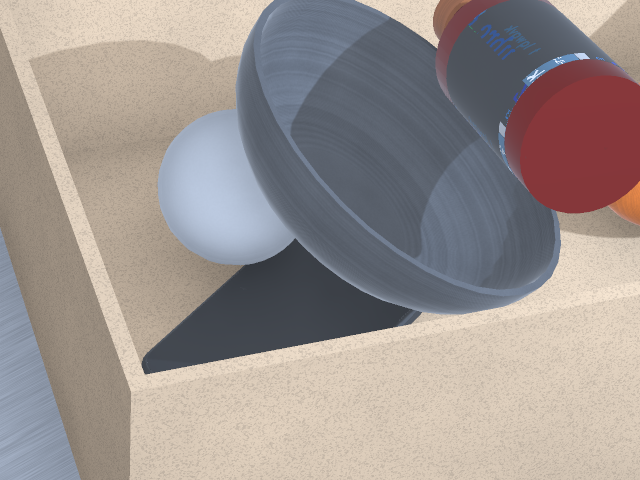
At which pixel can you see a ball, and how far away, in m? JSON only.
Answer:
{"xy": [217, 195], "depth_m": 0.758}

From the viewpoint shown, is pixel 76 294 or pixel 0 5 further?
pixel 0 5

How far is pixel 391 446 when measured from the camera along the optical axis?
2.144 feet

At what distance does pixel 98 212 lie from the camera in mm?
827

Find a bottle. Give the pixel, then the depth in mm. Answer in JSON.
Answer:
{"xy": [542, 99], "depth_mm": 697}

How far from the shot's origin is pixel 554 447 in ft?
2.25

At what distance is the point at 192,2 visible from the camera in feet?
2.70

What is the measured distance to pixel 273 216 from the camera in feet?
2.51

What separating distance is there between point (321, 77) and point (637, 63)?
0.706ft

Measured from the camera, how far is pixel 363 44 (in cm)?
79.4

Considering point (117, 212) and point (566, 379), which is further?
point (117, 212)

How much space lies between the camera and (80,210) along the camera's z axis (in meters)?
0.65

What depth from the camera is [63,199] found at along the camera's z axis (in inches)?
25.81

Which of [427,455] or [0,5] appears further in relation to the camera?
[0,5]

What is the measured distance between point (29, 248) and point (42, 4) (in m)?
0.11

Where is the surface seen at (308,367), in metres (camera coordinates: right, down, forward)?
(-0.004, 0.041, 0.612)

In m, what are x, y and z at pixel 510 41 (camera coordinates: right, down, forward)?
(0.073, -0.076, 0.732)

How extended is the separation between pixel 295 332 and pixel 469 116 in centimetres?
11.2

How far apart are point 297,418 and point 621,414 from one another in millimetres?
129
